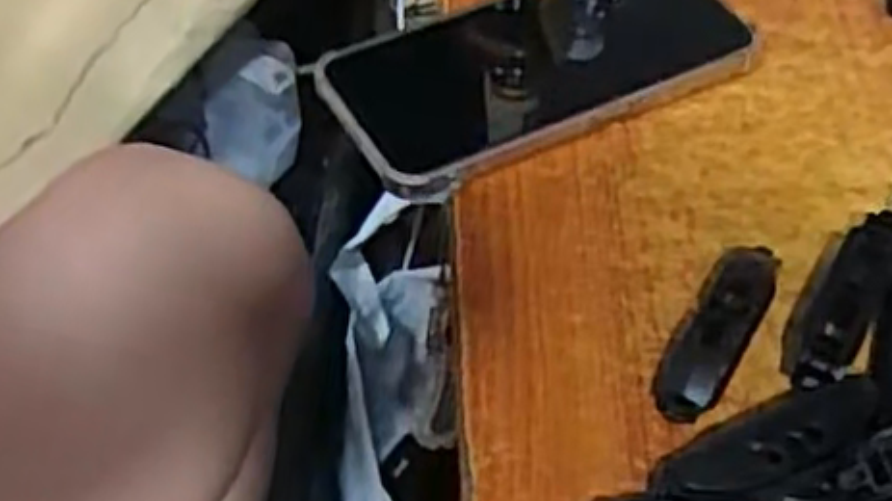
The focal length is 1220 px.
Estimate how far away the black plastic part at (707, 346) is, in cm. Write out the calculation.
Endpoints: (761, 247), (667, 422)
Actual size ≈ 6.6 cm
Apparent size = √((761 - 667)² + (422 - 247)²) = 199 px
Depth = focal length × actual size / apparent size = 1220 × 6.6 / 199 = 40.5 cm
